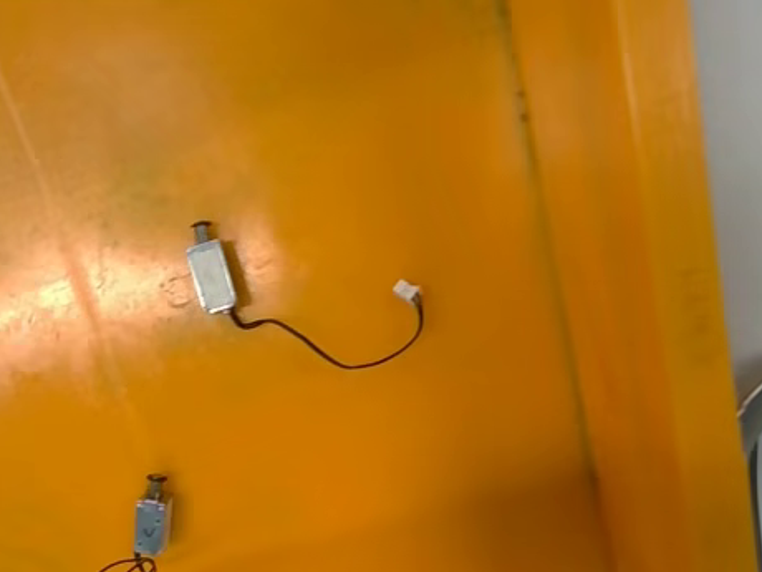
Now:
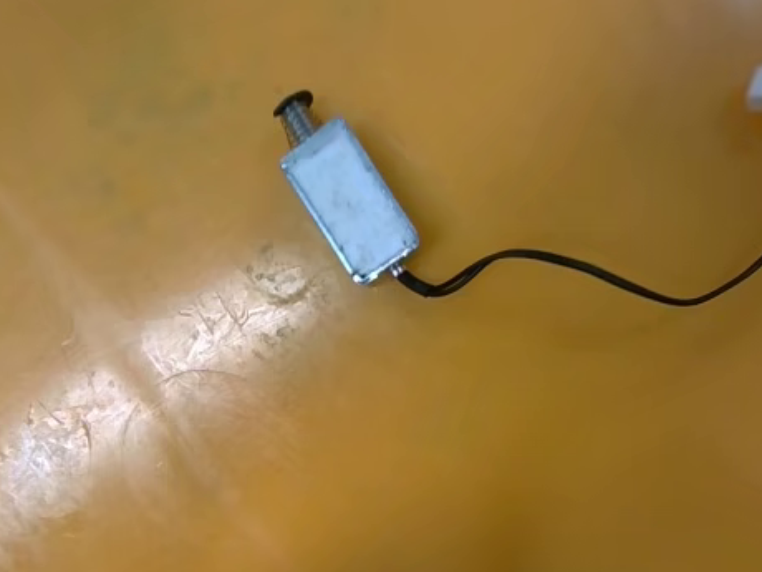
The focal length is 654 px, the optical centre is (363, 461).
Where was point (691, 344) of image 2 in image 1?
[357, 387]
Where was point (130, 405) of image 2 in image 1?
[83, 329]
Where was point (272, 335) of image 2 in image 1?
[164, 319]
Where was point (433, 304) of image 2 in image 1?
[240, 331]
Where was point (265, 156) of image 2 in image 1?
[184, 238]
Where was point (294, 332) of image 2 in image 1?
[175, 321]
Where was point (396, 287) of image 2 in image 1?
[225, 318]
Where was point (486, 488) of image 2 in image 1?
[247, 425]
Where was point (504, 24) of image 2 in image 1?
[305, 220]
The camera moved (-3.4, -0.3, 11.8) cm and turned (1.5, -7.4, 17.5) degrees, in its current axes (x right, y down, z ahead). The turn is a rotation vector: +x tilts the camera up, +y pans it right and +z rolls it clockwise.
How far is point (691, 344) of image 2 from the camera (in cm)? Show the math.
In image 1: (357, 387)
Lens distortion: small
With the camera's turn undone = (357, 387) rotated by (-1.5, 7.4, -17.5) degrees = (421, 396)
Disparity in x = 421 - 691 = -270 px
Pixels from centre = 421 - 363 = 58 px
Depth = (focal length * move right - pixels from centre * move ahead) / disparity = (654 * (-3.4) - 58 * 11.8) / (-270) = (-2223.6 - 684.4) / (-270) = -2908 / (-270) = 10.8 cm
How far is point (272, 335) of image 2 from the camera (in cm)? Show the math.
In image 1: (164, 319)
Lens distortion: small
With the camera's turn undone = (164, 319) rotated by (-1.5, 7.4, -17.5) degrees = (223, 392)
Disparity in y = 392 - 335 = 57 px
Pixels from centre = 392 - 461 = -69 px
Depth = (focal length * move down - pixels from centre * move ahead) / disparity = (654 * (-0.3) - (-69) * 11.8) / 57 = (-196.2 - (-814.2)) / 57 = 618 / 57 = 10.8 cm
